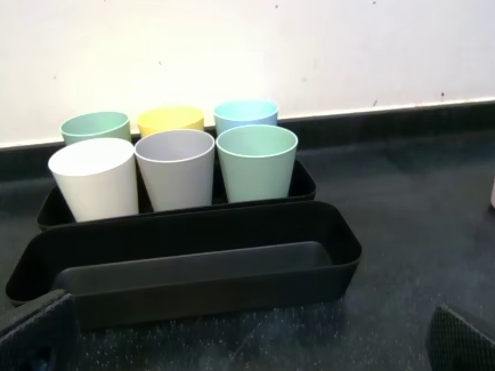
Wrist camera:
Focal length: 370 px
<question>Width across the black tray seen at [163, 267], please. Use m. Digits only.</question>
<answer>0.089</answer>
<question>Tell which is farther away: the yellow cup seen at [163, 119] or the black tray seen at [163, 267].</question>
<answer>yellow cup</answer>
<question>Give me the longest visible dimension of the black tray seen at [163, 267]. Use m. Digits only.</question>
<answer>0.266</answer>
